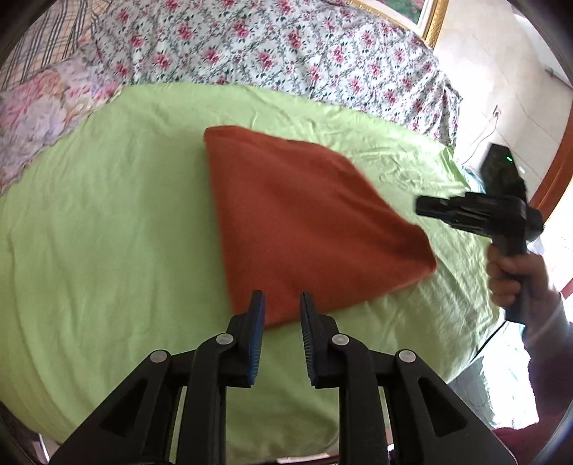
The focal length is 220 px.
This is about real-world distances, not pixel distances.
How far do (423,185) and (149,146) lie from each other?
0.588m

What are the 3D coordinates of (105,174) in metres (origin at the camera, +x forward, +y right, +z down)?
(0.244, -0.269, -0.101)

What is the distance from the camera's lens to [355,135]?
0.517 m

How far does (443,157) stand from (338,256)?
822 mm

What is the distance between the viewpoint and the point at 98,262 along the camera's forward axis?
16.6cm

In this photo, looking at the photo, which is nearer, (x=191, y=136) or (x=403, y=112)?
(x=191, y=136)

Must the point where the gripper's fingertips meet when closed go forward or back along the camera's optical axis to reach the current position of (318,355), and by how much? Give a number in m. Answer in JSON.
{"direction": "back", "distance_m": 0.058}

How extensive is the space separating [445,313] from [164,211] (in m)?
0.367

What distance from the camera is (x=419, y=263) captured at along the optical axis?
9.23 inches

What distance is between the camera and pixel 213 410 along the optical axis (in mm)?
45

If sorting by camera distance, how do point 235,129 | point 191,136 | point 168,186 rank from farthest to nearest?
1. point 191,136
2. point 235,129
3. point 168,186

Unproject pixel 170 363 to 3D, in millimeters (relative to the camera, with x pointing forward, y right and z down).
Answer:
(65, -41, 45)

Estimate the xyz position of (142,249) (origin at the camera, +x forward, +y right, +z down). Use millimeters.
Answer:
(193, -143, 9)

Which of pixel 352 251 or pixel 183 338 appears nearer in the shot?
pixel 183 338

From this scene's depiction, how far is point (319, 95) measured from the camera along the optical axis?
1.809 ft

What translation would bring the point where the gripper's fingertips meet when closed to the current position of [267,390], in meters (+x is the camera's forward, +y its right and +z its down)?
(0.012, -0.011, 0.081)

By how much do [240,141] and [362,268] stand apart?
0.233 meters

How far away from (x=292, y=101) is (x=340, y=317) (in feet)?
1.827

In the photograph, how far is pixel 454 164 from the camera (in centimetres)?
64.9

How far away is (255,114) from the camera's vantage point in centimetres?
44.7

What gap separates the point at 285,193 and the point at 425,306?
0.219 meters

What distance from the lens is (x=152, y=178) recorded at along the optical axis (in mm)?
265

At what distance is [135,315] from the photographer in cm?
15.1

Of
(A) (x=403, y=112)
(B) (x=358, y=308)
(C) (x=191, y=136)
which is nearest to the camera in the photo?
(B) (x=358, y=308)

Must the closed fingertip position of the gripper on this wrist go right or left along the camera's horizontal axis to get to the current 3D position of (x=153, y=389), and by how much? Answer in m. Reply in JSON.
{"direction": "left", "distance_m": 0.040}

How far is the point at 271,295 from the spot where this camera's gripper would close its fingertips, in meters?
0.047

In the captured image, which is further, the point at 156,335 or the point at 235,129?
the point at 235,129
